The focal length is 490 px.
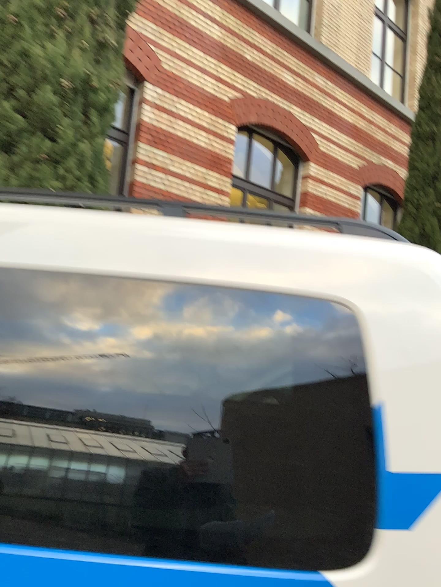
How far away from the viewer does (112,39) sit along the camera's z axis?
3773 millimetres

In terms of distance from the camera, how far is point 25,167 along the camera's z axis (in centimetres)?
344

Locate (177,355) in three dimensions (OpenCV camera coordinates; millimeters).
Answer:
(-85, 136, 974)

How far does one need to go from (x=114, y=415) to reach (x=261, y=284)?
406mm

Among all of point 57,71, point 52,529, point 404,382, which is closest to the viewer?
point 52,529

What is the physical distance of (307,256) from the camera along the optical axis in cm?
108

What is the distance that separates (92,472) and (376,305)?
0.66 meters

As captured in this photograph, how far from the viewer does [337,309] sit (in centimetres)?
106

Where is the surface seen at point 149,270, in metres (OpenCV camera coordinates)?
(-0.15, -0.04, 1.06)

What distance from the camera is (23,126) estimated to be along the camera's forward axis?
3443 mm

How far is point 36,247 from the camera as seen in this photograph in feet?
3.59

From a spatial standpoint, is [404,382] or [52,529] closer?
[52,529]

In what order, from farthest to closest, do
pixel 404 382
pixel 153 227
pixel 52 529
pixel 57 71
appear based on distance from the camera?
1. pixel 57 71
2. pixel 153 227
3. pixel 404 382
4. pixel 52 529

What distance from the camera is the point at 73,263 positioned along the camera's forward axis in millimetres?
1065

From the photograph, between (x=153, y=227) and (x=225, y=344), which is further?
(x=153, y=227)

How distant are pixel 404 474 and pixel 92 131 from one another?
3.37 m

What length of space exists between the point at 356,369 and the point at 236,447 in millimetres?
282

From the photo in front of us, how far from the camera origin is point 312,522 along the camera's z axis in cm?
91

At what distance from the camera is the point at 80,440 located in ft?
3.01

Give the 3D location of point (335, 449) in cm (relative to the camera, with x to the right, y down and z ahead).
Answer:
(22, 31, 94)

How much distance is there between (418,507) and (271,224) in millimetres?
674

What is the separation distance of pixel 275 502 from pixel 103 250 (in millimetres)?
635

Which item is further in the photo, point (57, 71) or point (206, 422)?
point (57, 71)
